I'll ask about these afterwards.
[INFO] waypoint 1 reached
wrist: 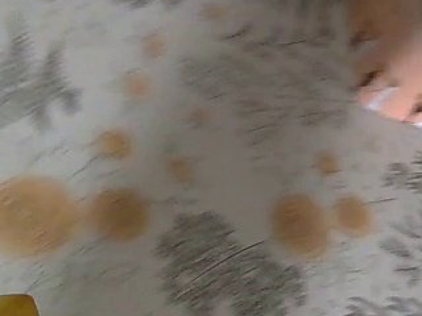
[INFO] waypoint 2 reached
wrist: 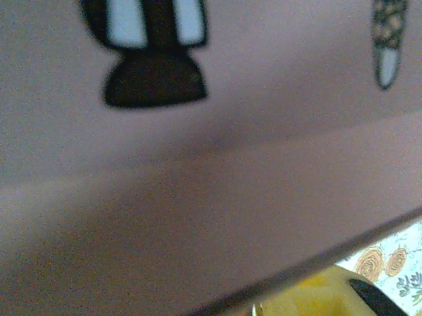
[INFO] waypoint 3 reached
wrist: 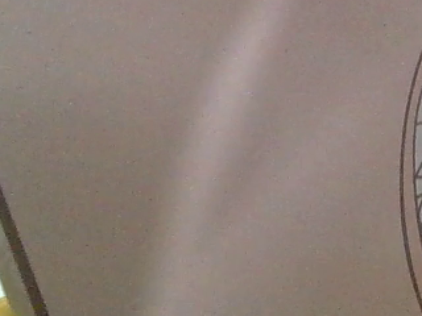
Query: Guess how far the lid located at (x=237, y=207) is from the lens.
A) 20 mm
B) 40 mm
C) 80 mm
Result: C)
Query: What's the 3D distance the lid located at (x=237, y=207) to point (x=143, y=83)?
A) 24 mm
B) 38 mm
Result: A)
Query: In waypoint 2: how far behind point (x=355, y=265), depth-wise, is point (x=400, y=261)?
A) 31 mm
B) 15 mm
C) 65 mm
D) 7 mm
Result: A)
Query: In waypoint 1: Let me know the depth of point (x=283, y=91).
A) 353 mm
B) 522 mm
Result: A)
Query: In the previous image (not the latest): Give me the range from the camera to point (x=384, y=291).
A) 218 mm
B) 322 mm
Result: A)
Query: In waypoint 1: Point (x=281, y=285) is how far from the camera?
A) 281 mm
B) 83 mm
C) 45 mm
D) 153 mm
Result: A)
